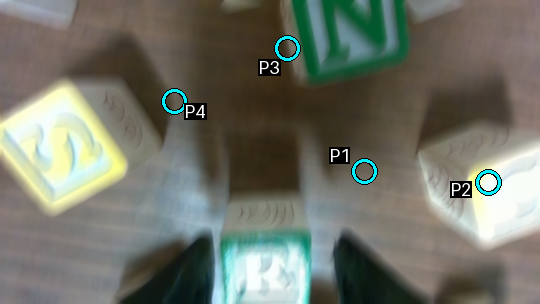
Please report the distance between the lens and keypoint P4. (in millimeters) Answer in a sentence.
Its depth is about 107 mm.
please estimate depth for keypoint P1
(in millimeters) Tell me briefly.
118 mm from the camera.
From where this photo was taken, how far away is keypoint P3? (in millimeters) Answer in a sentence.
Keypoint P3 sits about 103 mm away.
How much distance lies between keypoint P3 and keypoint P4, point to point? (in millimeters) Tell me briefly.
Around 48 mm, point to point.
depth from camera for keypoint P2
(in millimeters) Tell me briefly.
Close to 87 mm.
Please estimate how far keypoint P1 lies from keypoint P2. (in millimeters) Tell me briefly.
Just about 43 mm.
